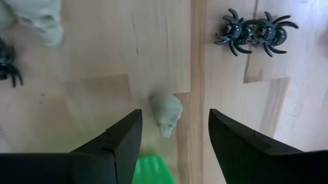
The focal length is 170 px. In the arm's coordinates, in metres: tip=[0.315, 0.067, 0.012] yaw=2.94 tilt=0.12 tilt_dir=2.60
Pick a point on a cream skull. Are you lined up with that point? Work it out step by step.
Cream skull: at (166, 112)
Spot straight below the gripper: (176, 110)
Offset right in the picture ~ -0.007 m
Offset up in the picture ~ -0.001 m
Picture right, in the arm's axes = (cos(yaw), sin(yaw)) = (cos(2.94), sin(2.94)) = (-0.980, 0.200)
Picture up, in the arm's axes = (-sin(yaw), cos(yaw)) = (-0.200, -0.980)
Move = offset right * picture right + offset up * picture up = -0.007 * (-0.980, 0.200) + (-0.001) * (-0.200, -0.980) = (0.007, 0.000) m
Target = tip + move = (0.315, 0.067) + (0.007, 0.000) = (0.322, 0.067) m
Distance to move = sqrt(0.007**2 + 0.000**2) = 0.007 m
Lined up (within 0.02 m)? 0.007 < 0.02, so yes
